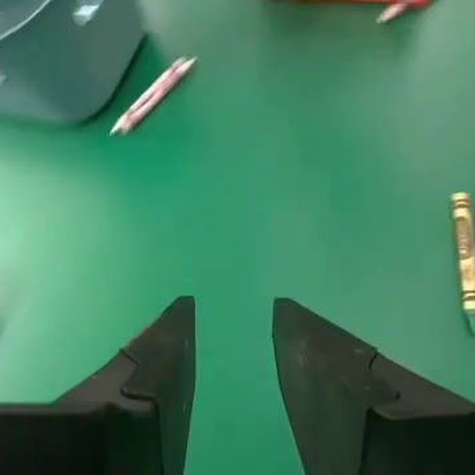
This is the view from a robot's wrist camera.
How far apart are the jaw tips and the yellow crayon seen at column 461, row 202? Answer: 9 inches.
